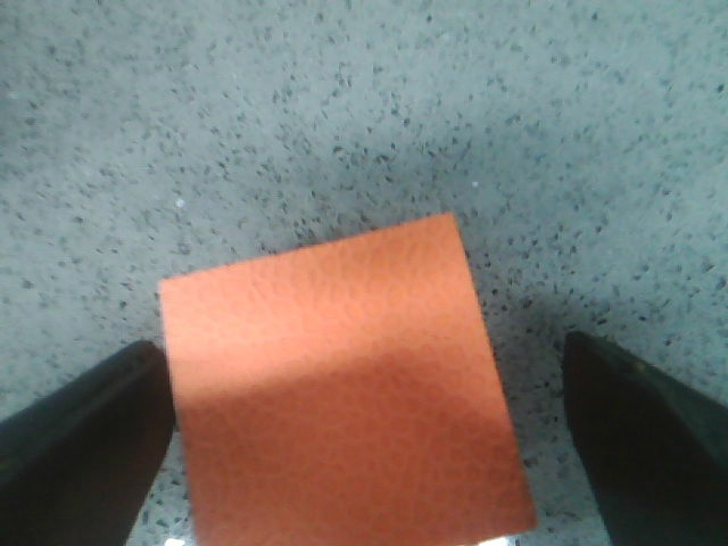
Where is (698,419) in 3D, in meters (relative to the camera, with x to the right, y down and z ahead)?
(0.043, 0.022, 0.072)

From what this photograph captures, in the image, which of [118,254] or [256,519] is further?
[118,254]

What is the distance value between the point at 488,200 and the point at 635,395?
100 millimetres

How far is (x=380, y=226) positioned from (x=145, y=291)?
0.08 m

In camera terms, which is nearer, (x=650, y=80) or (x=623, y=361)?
(x=623, y=361)

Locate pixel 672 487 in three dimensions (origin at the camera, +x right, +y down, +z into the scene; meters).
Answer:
(0.040, 0.031, 0.074)

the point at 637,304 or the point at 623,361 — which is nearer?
the point at 623,361

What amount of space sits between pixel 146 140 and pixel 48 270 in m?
0.05

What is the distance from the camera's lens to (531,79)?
0.604ft

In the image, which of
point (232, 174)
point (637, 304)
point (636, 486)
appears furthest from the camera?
point (232, 174)

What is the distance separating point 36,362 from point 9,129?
0.08m

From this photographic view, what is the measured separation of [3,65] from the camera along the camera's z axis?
0.19 metres

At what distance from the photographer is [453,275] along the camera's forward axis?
0.11 m

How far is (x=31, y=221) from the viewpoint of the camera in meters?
0.18

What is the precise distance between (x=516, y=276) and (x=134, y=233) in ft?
0.40

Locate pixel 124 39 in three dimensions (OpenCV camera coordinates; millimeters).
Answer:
(-84, -73, 197)

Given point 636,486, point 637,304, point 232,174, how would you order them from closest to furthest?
point 636,486
point 637,304
point 232,174

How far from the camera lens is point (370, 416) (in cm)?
10.1

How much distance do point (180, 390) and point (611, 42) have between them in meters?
0.17

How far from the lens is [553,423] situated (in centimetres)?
15.7

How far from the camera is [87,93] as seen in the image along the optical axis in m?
0.19

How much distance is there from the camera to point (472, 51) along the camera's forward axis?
188 mm

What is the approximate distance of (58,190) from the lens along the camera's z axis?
181mm
